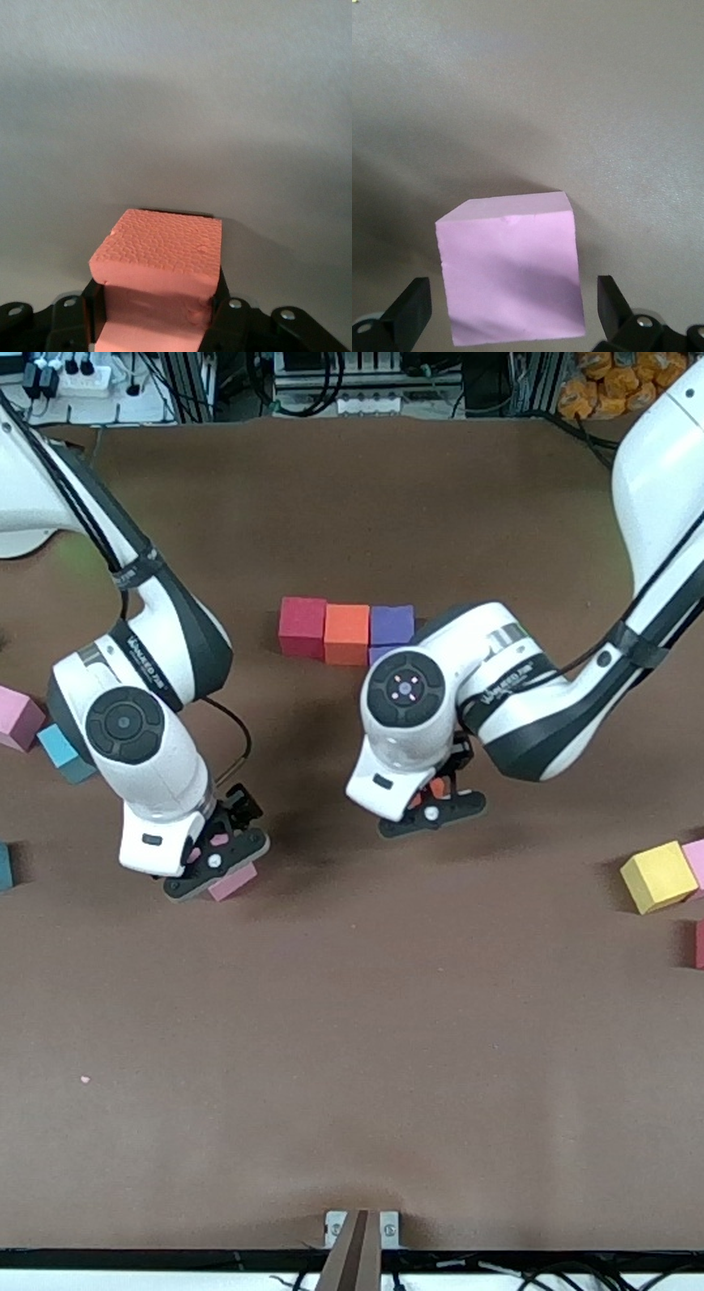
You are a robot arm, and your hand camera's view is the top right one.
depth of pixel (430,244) 0.188 m
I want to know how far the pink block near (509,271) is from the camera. 0.126 m
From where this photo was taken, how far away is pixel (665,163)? 0.177 m
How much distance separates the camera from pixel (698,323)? 0.184 m
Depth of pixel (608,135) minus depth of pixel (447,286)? 0.048 m
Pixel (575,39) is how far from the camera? 0.173 m
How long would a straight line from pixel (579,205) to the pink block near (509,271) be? 0.072 m
